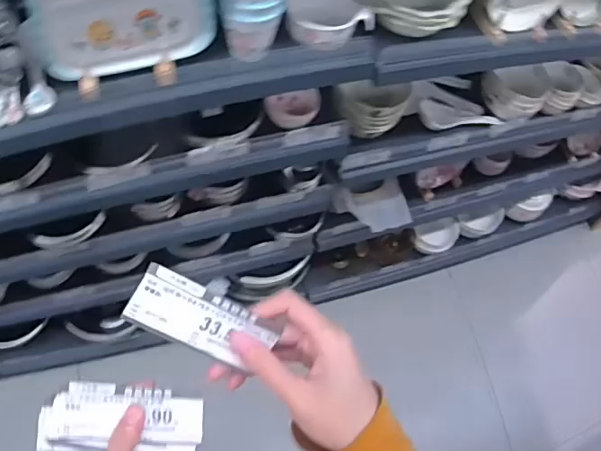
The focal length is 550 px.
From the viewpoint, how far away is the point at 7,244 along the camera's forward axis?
0.930 meters

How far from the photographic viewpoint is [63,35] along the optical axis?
655 mm

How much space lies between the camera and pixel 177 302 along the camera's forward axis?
1.075ft

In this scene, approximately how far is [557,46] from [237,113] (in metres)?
0.627

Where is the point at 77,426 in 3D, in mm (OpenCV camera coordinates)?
(-146, 138, 334)

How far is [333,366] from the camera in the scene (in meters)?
0.339

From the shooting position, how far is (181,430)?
1.175 ft

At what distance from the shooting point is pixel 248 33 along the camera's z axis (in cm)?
69.1

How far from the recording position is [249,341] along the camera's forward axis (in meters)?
0.346

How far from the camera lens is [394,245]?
1627 mm

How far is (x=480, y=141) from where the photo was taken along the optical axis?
1166 millimetres

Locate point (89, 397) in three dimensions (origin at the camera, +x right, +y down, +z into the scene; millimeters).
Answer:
(-139, 117, 340)

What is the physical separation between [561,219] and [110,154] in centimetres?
156.3

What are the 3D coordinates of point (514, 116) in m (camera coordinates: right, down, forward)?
(0.499, -0.244, 1.178)
